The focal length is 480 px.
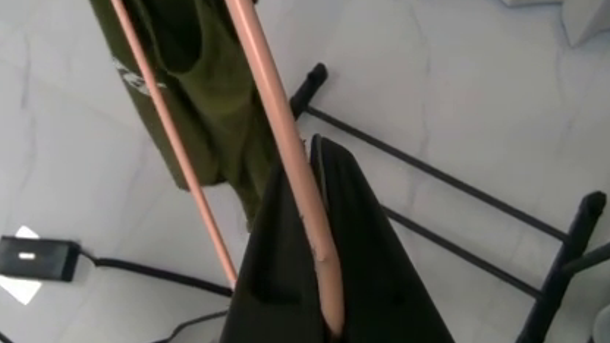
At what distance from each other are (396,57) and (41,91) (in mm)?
1058

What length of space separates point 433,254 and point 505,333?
21.3cm

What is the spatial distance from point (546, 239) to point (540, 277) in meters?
0.087

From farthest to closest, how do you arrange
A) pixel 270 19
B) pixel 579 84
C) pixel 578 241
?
pixel 270 19
pixel 579 84
pixel 578 241

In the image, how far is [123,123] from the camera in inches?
51.60

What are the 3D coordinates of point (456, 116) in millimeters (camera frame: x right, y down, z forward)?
(377, -138, 1216)

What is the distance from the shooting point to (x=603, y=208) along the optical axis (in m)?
1.090

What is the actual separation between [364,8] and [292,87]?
1.067 feet

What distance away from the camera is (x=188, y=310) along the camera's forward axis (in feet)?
3.584

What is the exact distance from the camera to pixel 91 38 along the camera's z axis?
1.443 metres

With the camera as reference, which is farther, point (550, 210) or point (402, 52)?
point (402, 52)

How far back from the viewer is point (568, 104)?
1195mm

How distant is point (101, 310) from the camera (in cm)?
111.8

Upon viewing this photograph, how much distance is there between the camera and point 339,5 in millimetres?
1383

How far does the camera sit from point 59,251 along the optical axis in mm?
1134

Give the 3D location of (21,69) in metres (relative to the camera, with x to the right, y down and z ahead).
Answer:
(-0.903, -0.325, 1.429)

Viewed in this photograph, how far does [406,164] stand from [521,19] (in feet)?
1.713

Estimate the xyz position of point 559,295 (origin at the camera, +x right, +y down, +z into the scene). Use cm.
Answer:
(52.1, 25.5, 100.9)

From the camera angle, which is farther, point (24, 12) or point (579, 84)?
point (24, 12)

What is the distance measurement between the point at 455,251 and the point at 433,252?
0.155 ft

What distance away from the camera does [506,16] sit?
1305 millimetres

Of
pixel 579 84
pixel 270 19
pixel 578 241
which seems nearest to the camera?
pixel 578 241
